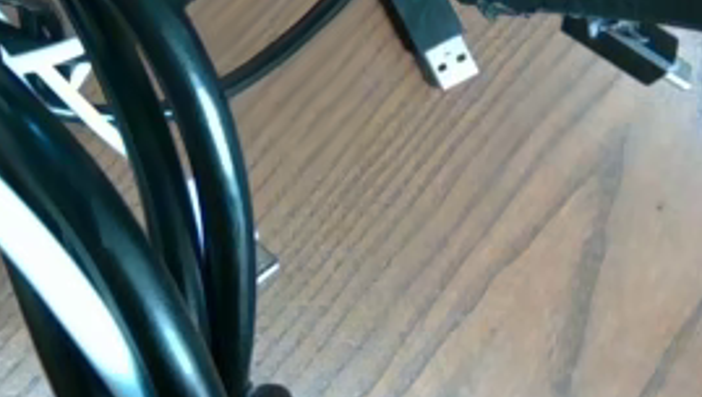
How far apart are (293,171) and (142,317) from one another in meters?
0.161

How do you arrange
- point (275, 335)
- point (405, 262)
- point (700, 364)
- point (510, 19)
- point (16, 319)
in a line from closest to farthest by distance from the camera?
point (16, 319)
point (275, 335)
point (405, 262)
point (510, 19)
point (700, 364)

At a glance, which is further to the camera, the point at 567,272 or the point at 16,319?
the point at 567,272

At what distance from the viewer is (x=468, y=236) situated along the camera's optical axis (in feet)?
0.852

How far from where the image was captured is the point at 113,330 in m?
0.068

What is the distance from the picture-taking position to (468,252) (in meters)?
0.259

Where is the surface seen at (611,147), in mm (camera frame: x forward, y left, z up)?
(298, -84, 18)

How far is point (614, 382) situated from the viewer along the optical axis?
28.6 cm

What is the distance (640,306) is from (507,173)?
0.066 metres

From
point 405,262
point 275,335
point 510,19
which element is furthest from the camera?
point 510,19

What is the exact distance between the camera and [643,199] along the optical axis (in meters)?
0.303

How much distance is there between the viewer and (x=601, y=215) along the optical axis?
29.1cm

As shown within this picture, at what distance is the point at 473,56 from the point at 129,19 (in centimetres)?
20.7

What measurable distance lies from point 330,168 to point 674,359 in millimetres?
141

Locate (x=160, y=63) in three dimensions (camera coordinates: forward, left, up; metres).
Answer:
(0.073, 0.017, 0.012)

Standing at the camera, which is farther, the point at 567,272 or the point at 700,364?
the point at 700,364

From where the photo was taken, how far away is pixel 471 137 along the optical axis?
264mm

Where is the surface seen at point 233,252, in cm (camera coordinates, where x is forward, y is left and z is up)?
(8.0, 1.1, -0.5)

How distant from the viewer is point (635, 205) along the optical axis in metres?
0.300

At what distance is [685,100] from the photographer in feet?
1.053

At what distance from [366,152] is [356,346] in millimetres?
53

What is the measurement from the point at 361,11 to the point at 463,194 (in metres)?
0.062

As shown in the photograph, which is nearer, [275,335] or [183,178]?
[183,178]
